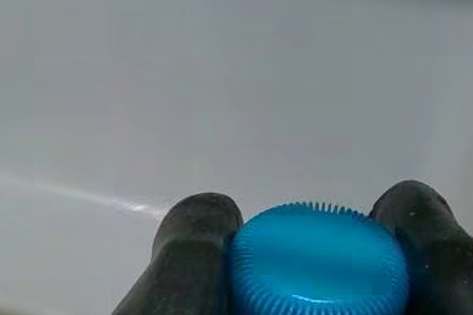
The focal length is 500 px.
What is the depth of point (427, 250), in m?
0.075
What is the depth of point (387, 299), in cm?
7.3
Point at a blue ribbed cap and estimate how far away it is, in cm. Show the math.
Pixel: (318, 270)
Endpoints: (233, 297), (406, 297)
Size in pixels = 406 - 233 = 173 px
True size ≈ 2.6 cm
Depth = focal length · true size / size in pixels = 500 · 2.6 / 173 = 7.5 cm
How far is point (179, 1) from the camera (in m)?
0.164
